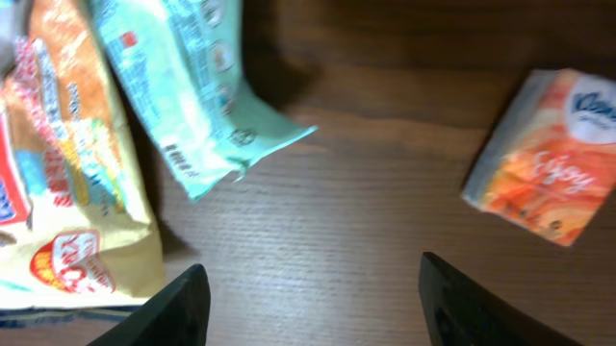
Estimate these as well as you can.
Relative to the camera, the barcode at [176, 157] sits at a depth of 15 centimeters.
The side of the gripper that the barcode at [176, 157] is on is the left.
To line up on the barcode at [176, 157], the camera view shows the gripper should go up.
